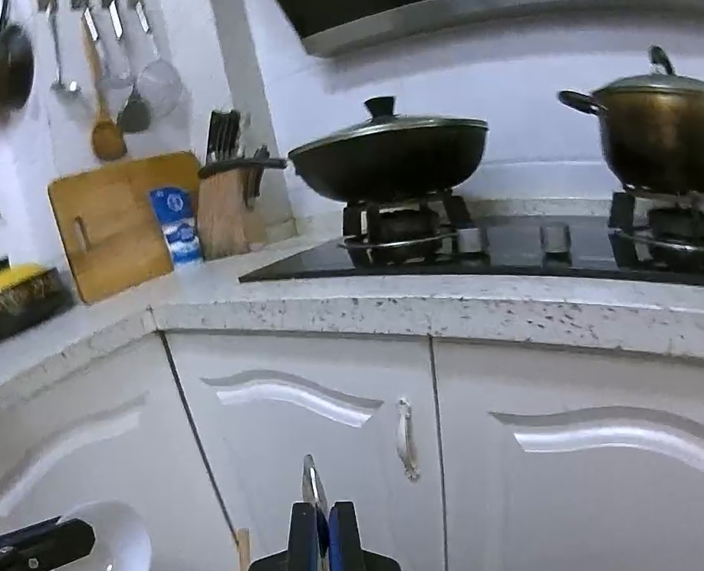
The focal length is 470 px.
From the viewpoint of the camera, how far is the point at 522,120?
34.93 inches

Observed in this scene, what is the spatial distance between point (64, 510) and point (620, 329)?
2.389ft

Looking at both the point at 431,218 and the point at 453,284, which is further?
the point at 431,218

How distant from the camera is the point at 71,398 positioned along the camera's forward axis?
573mm

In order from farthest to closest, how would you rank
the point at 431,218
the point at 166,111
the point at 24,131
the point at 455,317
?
the point at 166,111
the point at 24,131
the point at 431,218
the point at 455,317

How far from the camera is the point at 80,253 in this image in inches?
33.96

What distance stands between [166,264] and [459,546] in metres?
0.839

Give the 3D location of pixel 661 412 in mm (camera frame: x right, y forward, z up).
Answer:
(295, 366, -99)

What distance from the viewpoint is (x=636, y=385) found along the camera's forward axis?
373 mm

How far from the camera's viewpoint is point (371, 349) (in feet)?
1.705

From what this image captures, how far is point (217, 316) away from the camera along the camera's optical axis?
0.605 m

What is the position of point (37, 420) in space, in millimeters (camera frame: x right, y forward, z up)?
(-428, 521, -163)

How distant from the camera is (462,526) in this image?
1.727ft

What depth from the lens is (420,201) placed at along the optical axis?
0.735 meters

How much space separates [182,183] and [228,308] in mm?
608

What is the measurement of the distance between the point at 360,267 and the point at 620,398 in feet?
1.087

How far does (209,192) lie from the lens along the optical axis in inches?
40.17

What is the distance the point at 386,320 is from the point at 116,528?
1.080ft

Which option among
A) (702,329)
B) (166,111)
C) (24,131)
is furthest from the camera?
(166,111)

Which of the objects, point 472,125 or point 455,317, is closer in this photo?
point 455,317

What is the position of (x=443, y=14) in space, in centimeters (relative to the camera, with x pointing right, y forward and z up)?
(18.7, 82.4, 55.1)

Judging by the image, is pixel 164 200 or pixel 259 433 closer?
pixel 259 433

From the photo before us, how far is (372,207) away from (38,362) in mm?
526
